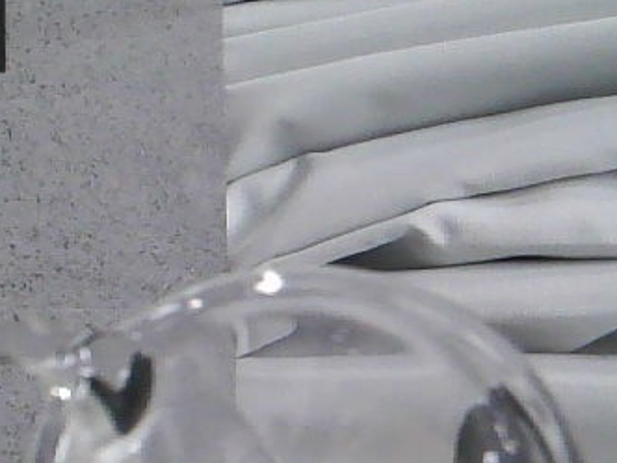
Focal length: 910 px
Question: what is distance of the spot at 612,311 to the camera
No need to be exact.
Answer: 0.49 metres

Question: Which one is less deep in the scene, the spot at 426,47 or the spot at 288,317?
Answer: the spot at 288,317

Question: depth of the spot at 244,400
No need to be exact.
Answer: 0.11 metres

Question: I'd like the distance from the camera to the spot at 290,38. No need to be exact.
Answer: 0.58 metres

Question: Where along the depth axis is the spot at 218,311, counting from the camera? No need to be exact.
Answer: 0.12 metres

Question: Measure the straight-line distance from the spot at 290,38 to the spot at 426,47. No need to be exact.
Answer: 0.09 metres

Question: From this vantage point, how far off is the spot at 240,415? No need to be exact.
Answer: 0.10 metres

